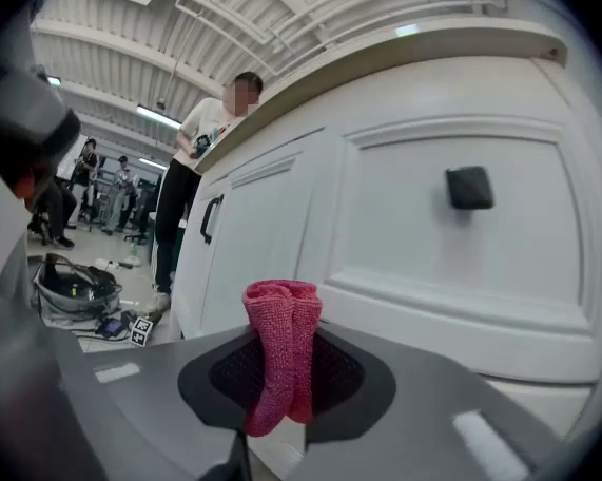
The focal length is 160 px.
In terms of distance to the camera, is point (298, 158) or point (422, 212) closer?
point (422, 212)

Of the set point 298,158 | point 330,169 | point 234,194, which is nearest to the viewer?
point 330,169

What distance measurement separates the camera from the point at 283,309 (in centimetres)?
7.9

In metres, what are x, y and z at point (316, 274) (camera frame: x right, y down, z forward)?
(0.015, 0.033, 0.149)

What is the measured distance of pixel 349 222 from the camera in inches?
5.61

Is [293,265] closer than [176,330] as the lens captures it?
Yes

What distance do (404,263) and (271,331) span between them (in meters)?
0.104

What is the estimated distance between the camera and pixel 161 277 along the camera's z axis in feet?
2.393

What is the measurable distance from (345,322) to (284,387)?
2.77 inches

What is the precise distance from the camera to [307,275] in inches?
6.14

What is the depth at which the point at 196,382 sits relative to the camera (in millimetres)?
37

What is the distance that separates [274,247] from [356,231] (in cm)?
10.2

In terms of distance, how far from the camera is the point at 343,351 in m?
0.063

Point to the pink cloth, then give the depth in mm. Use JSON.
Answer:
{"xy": [278, 350], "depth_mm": 75}

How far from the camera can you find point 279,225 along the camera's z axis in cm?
20.3

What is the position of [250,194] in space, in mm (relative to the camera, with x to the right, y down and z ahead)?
(-92, -85, 279)

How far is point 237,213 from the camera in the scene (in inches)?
11.51

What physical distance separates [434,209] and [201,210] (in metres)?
0.584
